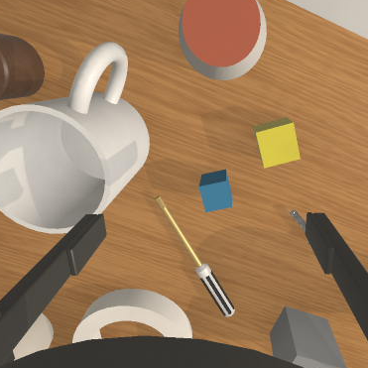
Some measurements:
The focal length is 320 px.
**Question:** How far into the scene is the mug at (57, 155), counting from the camera in millimetres? No need to be exact.
**Answer:** About 249 mm.

**Question:** The bottle at (222, 29) further away than the screwdriver at (201, 268)?
**Answer:** no

**Question:** Say the depth of the block at (215, 191). Answer in millimetres. No need to be exact.
**Answer:** Somewhere near 230 mm.

**Question:** How far off is the bottle at (222, 29) from the screwdriver at (201, 268) in millimetres? No need to be exact.
**Answer:** Just about 200 mm.

**Question:** Between the point at (53, 323) and the point at (294, 230), what's closest to the camera?
**Answer:** The point at (294, 230) is nearer.

